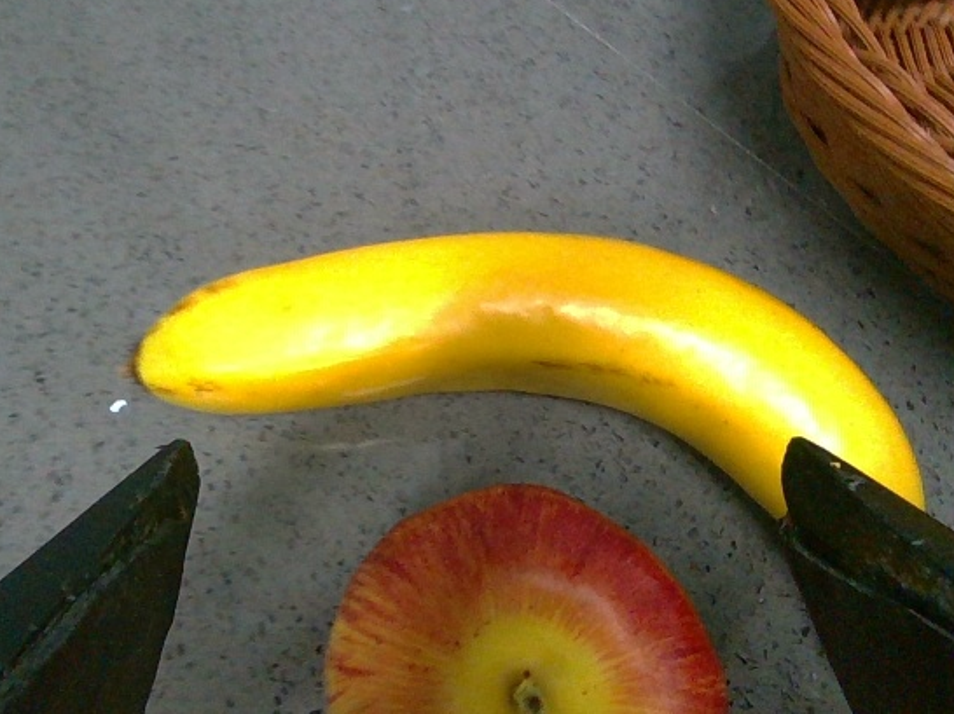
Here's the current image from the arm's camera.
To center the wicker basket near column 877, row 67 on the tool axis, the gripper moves 92 mm right and 39 mm up.
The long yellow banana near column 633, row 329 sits 61 mm from the gripper's fingertips.
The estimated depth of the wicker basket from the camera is 150 mm.
